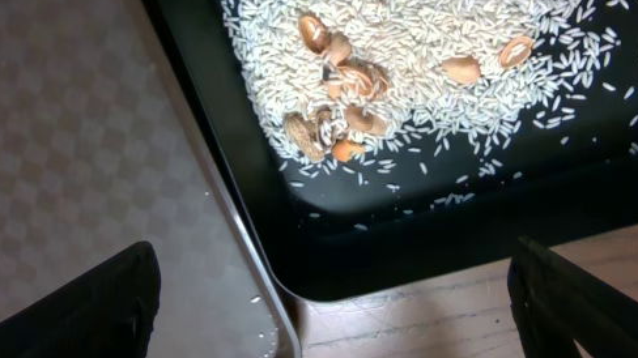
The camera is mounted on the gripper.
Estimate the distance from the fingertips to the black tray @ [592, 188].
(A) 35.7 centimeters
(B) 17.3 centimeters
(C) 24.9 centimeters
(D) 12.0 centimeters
(B)
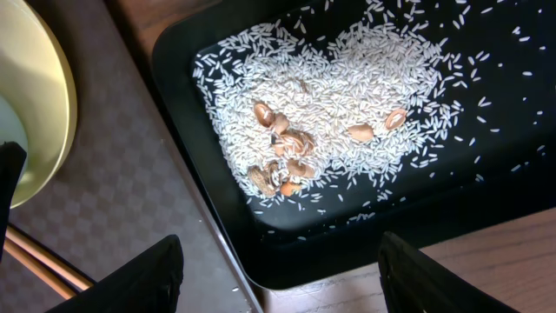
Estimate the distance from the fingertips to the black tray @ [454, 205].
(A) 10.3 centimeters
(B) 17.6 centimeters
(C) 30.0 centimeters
(B)
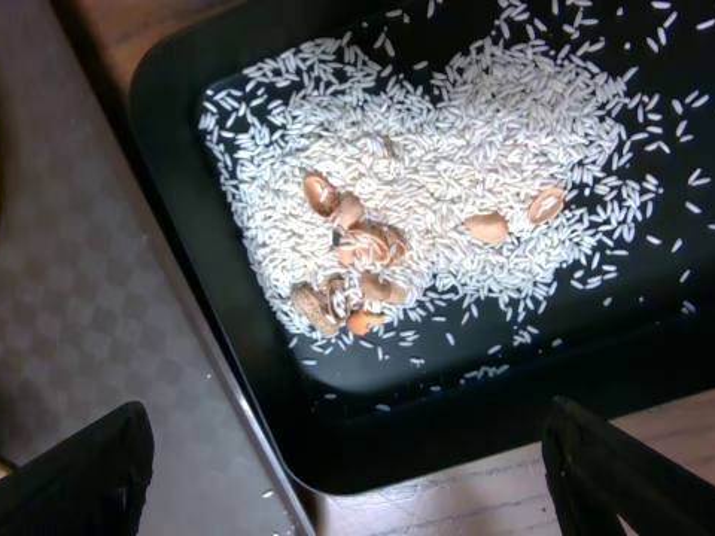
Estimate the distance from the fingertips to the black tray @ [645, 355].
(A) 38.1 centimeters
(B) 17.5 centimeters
(B)
